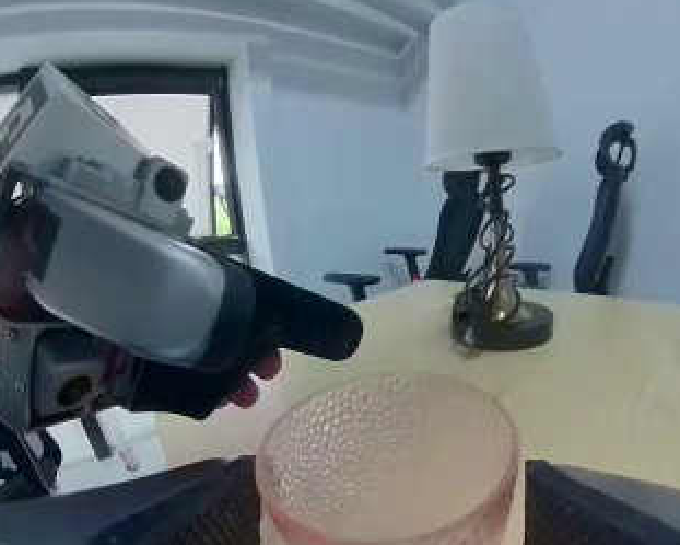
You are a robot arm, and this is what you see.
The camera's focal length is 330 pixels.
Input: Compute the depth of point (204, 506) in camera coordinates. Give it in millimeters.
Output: It's 62 millimeters away.
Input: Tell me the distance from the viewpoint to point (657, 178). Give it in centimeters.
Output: I'd say 91.2 centimeters.
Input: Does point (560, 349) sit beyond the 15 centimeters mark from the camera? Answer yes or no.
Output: Yes
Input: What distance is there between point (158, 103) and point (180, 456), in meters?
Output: Estimated: 1.686 meters.
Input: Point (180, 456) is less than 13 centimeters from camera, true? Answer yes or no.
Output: No
